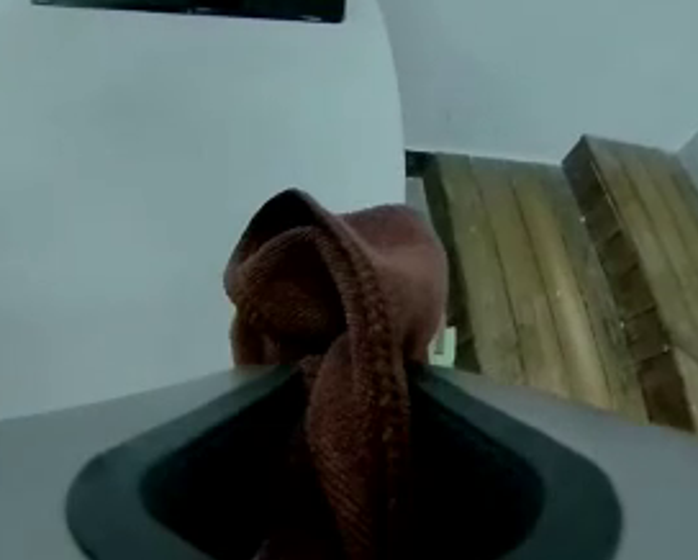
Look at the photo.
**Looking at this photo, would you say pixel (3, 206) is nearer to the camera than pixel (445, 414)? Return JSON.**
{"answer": false}

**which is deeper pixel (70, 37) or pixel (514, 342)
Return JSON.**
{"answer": "pixel (514, 342)"}

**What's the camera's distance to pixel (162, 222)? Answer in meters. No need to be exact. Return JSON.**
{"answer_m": 0.23}

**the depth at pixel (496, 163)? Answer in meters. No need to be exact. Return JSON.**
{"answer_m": 0.82}

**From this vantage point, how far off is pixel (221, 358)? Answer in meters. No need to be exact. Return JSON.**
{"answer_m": 0.22}

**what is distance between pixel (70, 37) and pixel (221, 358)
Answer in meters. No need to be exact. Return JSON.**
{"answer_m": 0.29}

